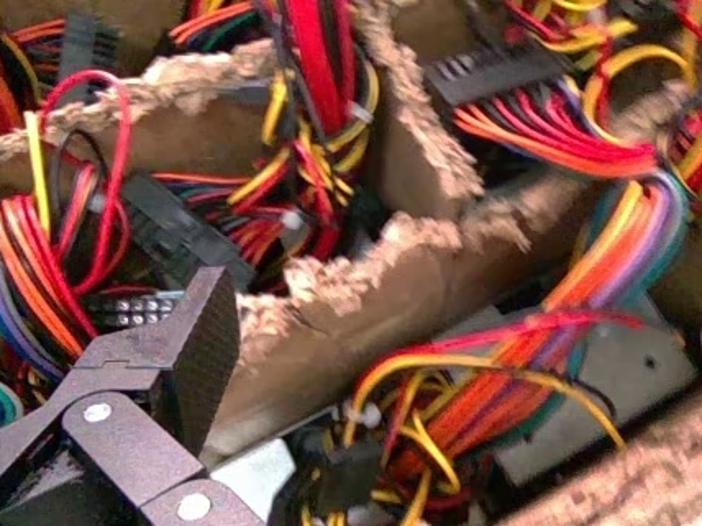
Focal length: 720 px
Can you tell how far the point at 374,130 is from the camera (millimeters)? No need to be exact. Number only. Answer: 223
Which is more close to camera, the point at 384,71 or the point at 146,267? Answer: point at 384,71
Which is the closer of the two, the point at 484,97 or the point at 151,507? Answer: point at 151,507
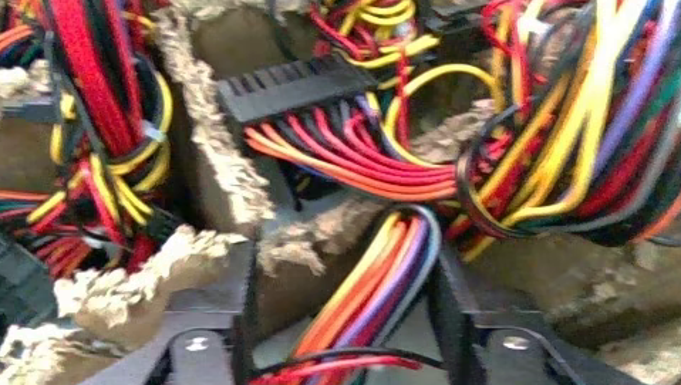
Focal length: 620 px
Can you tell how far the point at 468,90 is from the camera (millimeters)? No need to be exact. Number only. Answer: 193
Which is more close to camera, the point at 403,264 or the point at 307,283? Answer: point at 403,264
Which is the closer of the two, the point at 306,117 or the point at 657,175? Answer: point at 657,175
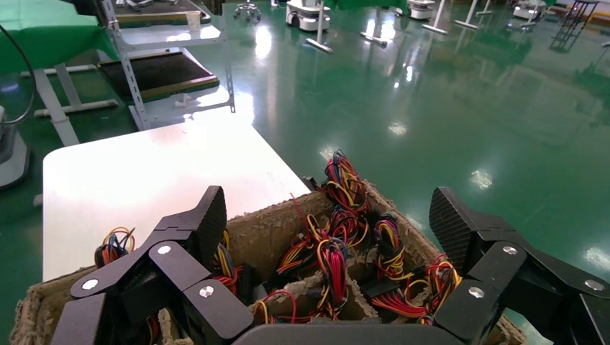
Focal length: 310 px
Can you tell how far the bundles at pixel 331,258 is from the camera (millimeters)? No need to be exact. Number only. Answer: 316
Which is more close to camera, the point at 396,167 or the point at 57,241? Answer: point at 57,241
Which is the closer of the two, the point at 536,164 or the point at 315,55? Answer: point at 536,164
